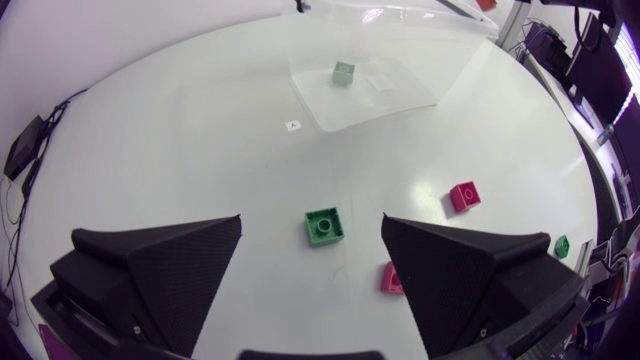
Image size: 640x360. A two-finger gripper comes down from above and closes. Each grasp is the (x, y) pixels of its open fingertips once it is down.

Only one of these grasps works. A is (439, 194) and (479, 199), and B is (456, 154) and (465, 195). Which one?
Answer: A

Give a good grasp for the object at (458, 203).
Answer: [[449, 177], [472, 222]]

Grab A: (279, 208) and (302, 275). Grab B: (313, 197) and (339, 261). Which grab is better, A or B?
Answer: B

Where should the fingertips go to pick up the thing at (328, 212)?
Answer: [[296, 234], [348, 224]]

